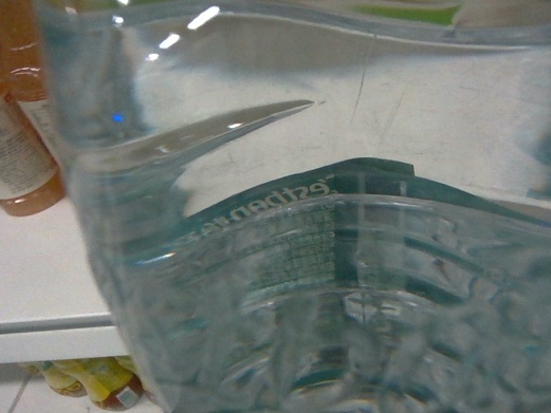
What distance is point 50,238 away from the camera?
380 mm

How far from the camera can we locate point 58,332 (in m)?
0.307

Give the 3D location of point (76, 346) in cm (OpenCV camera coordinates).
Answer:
(-14.5, 10.3, 31.3)

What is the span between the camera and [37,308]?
31.9 cm

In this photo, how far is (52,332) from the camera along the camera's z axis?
1.010 feet

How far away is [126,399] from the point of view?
0.535m

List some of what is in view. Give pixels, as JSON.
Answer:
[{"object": "clear ribbed water bottle", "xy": [344, 268]}]

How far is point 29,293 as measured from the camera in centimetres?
33.4

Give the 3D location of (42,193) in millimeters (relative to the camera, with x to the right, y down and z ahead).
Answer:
(-217, -12, 405)

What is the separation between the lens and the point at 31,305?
32.3 cm

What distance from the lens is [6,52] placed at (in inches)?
12.79
